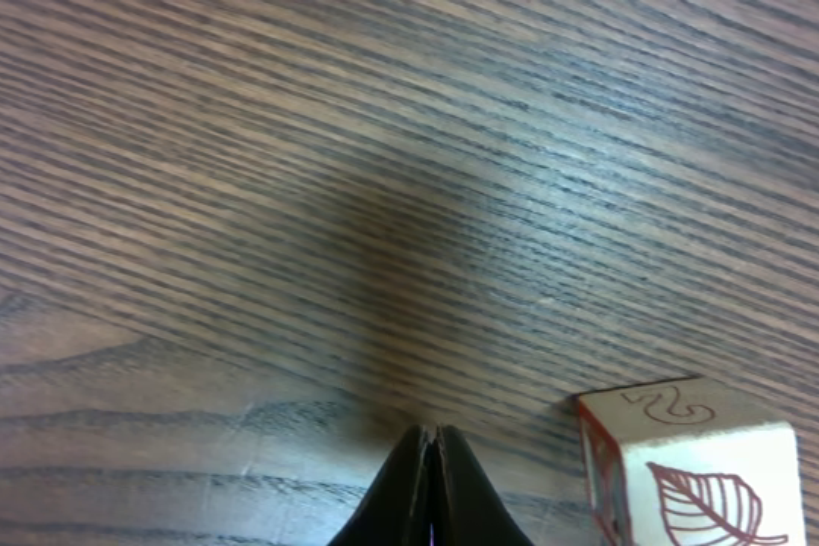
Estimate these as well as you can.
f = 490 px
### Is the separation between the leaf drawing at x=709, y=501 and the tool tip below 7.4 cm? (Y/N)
Y

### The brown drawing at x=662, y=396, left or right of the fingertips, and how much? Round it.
right by 5 cm

